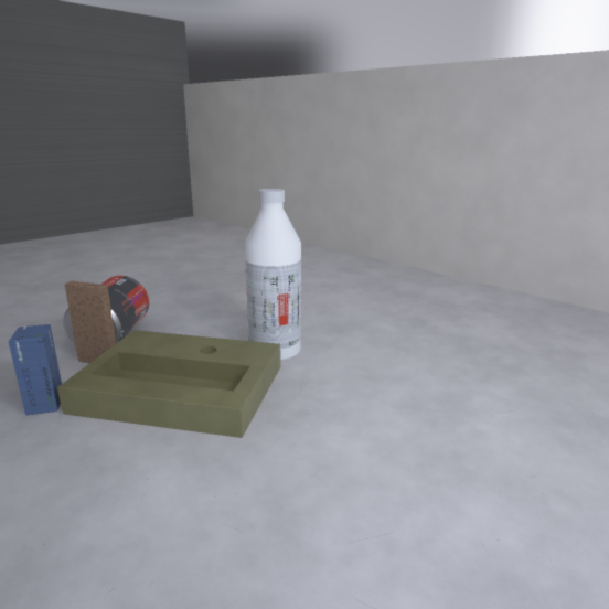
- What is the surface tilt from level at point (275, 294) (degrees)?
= 90
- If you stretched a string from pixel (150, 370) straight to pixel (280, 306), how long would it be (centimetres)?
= 16.8
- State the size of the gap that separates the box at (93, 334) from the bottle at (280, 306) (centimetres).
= 16.1
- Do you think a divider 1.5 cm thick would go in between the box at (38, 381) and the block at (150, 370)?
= no
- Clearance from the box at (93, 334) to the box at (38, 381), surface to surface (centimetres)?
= 6.8
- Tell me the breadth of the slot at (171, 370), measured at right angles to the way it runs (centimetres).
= 5.4
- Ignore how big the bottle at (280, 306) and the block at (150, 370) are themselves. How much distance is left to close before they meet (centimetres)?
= 1.6
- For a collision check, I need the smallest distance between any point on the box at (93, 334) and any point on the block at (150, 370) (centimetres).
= 0.7
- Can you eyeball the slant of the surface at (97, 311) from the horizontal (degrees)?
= 89
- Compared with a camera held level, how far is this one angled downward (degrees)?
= 21
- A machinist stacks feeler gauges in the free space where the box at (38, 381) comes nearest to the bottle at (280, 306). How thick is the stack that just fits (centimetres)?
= 21.9
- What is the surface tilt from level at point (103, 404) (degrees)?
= 90
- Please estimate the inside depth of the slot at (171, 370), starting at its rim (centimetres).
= 2.3
